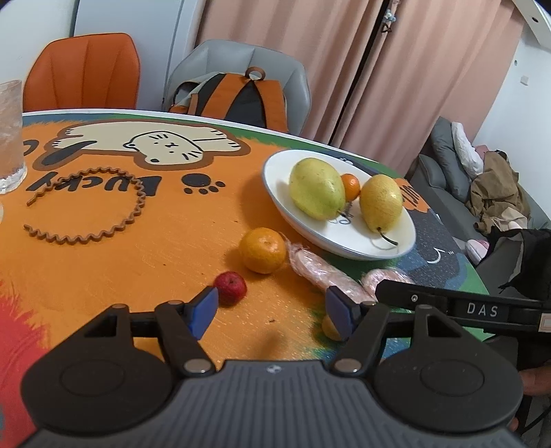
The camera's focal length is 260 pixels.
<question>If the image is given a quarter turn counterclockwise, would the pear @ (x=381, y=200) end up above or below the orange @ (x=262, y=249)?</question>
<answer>above</answer>
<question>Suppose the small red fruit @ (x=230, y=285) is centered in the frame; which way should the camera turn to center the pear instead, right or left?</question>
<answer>right</answer>
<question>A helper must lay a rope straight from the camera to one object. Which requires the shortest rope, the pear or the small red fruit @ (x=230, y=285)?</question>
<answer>the small red fruit</answer>
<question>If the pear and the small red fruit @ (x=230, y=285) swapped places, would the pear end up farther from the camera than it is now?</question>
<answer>no</answer>
